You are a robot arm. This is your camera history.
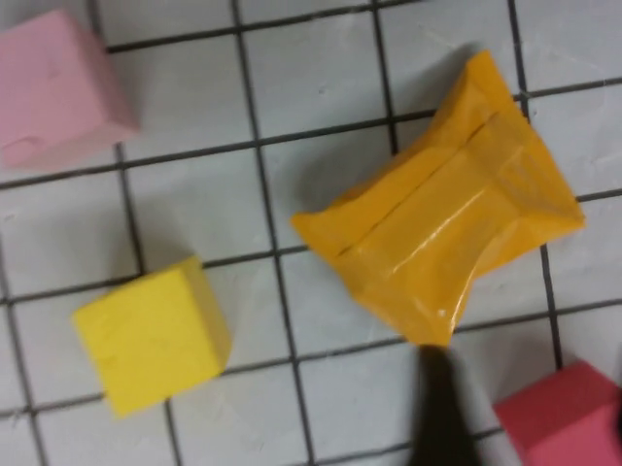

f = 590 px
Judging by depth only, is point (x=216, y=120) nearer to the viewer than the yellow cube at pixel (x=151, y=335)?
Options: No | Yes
No
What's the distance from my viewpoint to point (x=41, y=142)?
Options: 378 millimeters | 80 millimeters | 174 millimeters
174 millimeters
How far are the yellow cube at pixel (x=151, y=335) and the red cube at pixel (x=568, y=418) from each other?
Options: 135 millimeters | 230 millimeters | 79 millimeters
135 millimeters
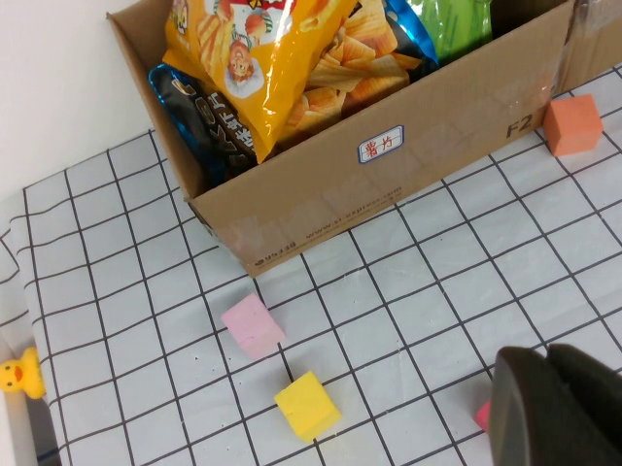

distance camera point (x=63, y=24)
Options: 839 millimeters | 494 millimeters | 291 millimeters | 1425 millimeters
494 millimeters
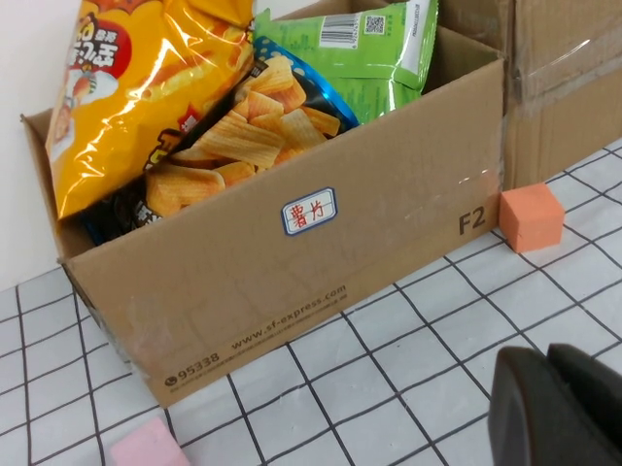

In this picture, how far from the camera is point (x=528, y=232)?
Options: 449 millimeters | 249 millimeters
449 millimeters
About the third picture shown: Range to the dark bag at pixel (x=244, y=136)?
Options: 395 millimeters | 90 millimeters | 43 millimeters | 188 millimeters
395 millimeters
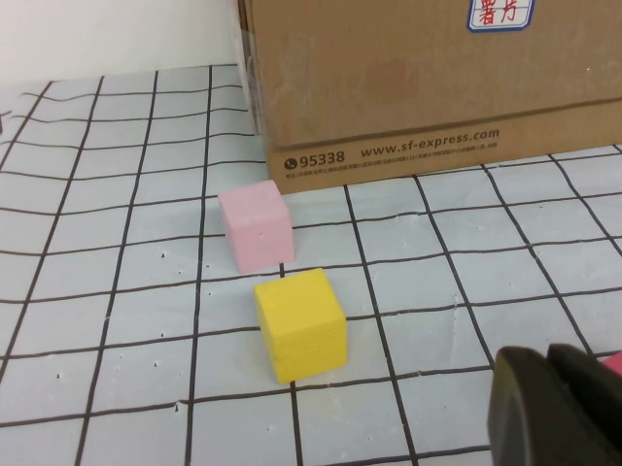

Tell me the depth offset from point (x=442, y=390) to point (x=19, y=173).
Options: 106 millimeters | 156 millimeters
156 millimeters
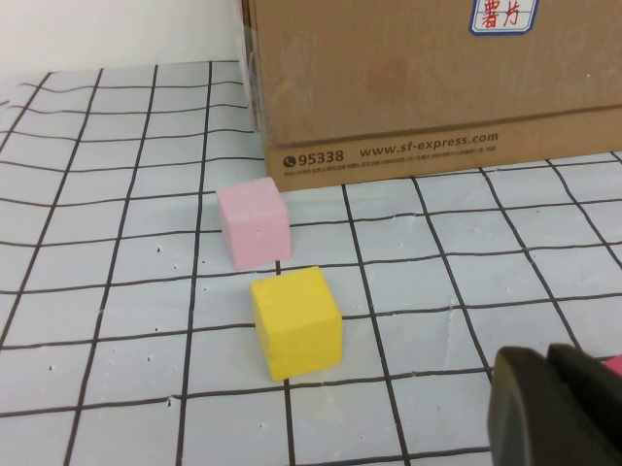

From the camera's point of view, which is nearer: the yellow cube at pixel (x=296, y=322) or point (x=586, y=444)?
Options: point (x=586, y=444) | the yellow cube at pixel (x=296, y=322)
point (x=586, y=444)
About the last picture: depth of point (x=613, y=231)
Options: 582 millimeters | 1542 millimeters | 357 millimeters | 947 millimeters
357 millimeters
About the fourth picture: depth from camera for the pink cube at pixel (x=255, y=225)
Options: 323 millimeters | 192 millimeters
323 millimeters
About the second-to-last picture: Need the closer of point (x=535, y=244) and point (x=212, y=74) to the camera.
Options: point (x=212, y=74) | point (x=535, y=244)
point (x=535, y=244)
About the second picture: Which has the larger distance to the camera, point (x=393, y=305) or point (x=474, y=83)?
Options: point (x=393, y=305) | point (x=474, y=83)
point (x=393, y=305)
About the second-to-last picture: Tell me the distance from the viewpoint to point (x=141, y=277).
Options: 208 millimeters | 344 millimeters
344 millimeters
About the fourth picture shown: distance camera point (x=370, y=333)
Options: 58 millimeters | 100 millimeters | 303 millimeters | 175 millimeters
303 millimeters
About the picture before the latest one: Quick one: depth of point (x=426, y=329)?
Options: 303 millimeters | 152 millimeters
303 millimeters
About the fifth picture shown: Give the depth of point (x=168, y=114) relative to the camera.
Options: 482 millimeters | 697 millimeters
482 millimeters
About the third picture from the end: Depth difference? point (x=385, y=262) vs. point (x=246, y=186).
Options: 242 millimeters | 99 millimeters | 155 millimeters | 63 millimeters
99 millimeters
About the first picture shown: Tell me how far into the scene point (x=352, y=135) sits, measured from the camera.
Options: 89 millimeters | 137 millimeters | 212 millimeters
212 millimeters
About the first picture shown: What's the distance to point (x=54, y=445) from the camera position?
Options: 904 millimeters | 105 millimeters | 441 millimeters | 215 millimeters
215 millimeters
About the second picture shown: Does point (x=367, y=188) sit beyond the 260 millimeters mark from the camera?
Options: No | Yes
Yes
